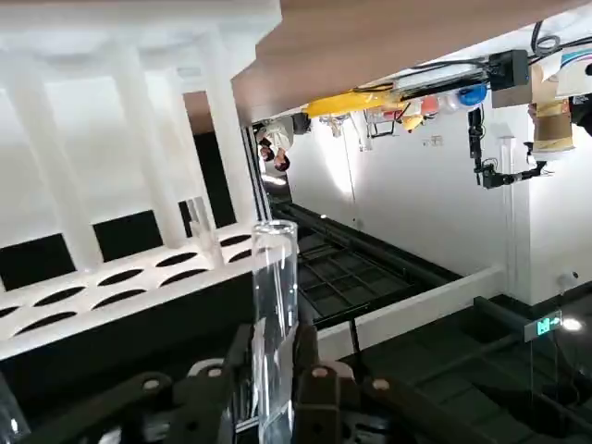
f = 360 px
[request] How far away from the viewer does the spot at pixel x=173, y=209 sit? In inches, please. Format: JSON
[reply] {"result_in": 5.6}
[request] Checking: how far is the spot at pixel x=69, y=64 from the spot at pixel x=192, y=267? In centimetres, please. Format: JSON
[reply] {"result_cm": 9.3}
